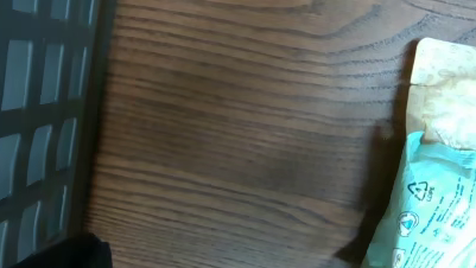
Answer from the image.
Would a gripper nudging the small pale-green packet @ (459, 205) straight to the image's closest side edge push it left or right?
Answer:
Right.
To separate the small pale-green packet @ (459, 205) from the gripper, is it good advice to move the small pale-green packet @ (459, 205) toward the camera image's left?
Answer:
No.
